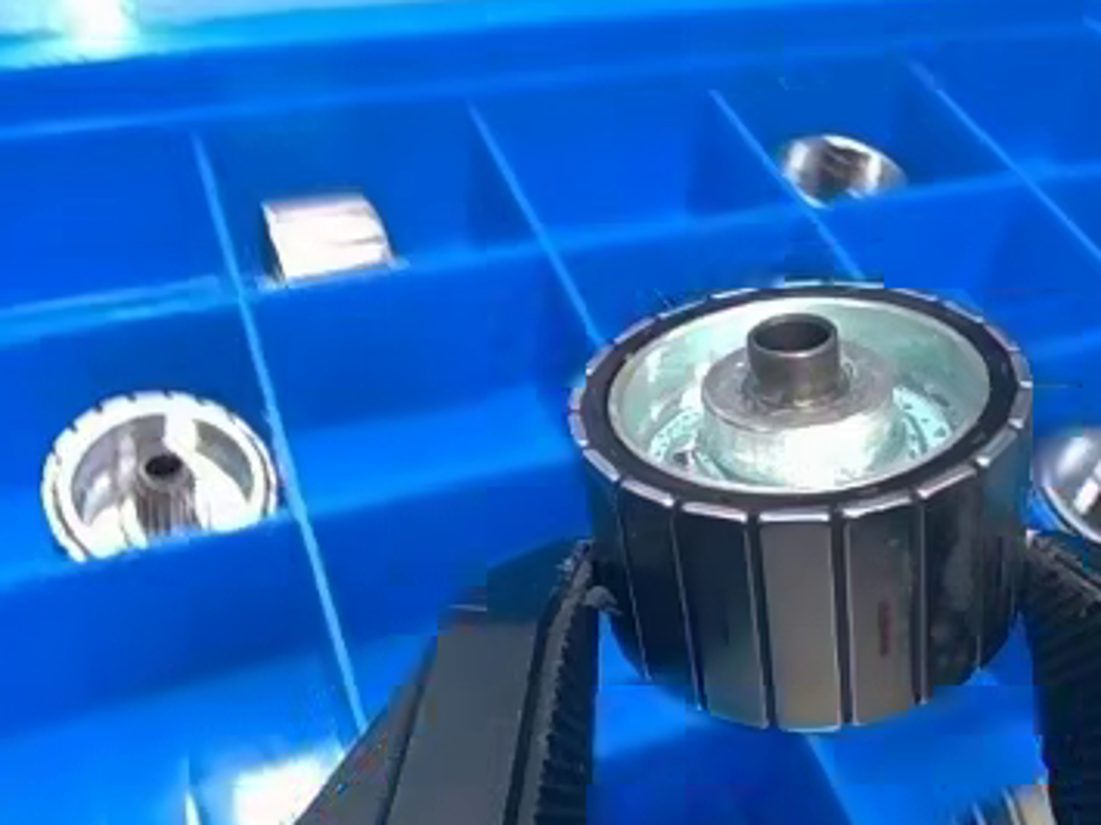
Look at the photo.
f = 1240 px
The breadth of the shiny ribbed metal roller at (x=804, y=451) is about 3.2 centimetres.
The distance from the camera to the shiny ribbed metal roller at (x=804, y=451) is 8.8 centimetres.
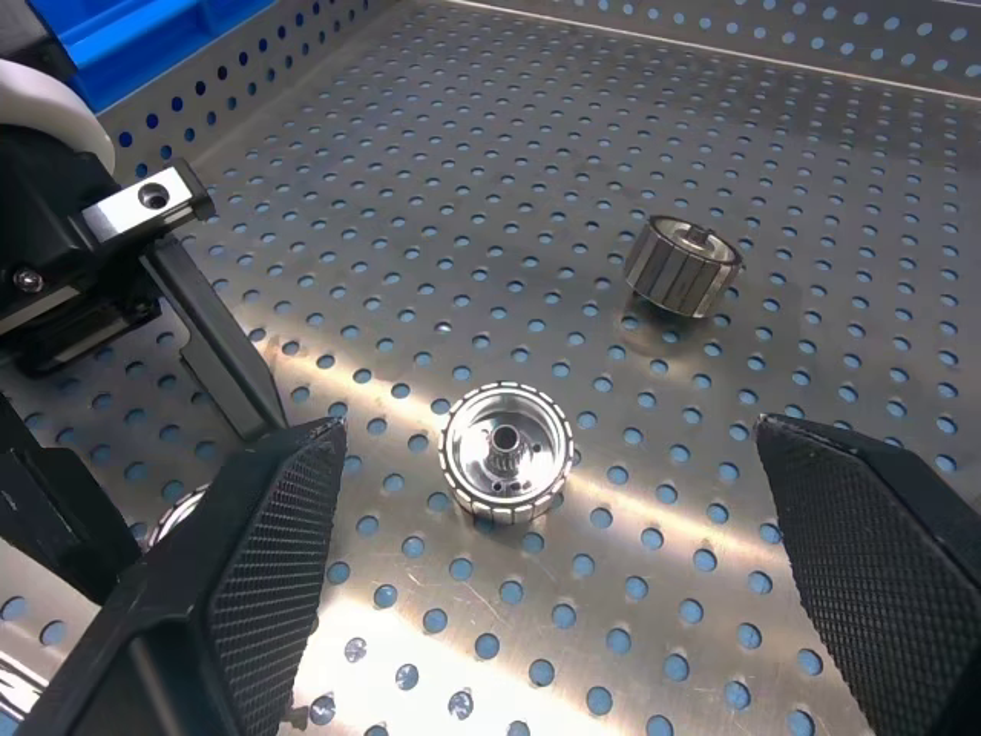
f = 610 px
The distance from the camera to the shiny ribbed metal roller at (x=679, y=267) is 25.8 centimetres.
